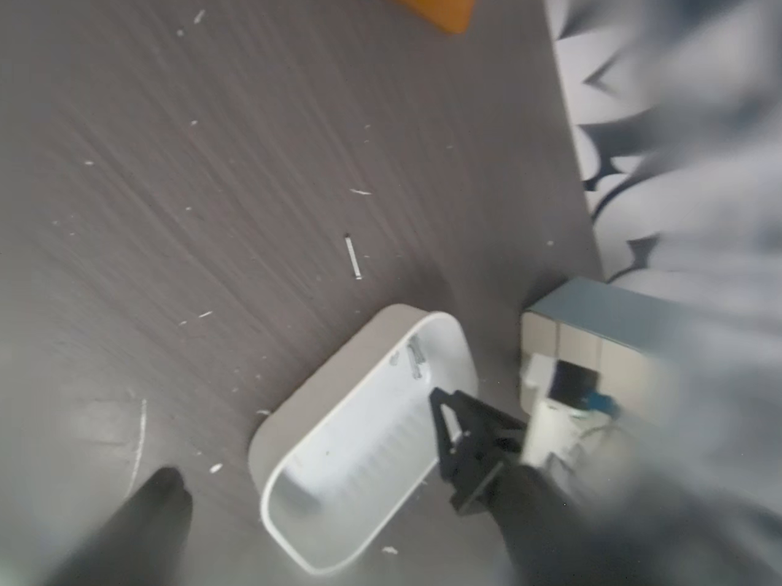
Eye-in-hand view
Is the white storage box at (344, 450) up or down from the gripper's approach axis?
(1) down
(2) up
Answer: 1
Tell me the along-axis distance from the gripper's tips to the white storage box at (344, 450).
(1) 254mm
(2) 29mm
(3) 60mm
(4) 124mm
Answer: 1
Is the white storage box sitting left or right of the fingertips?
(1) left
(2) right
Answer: 2
